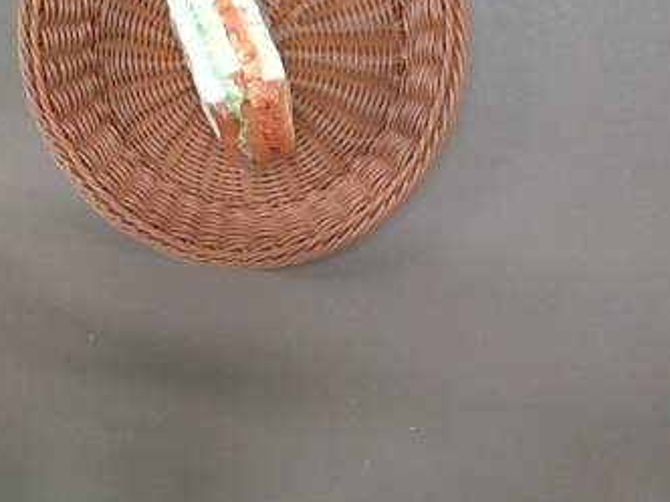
distance from camera to the spot at (555, 408), in centimeters? Roughly 63.2 centimetres.
the depth at the spot at (412, 486), in centimeters? Roughly 65.5 centimetres.
Guess how far the spot at (136, 428) is from the lens. Use centimeters. Roughly 65.1 centimetres.
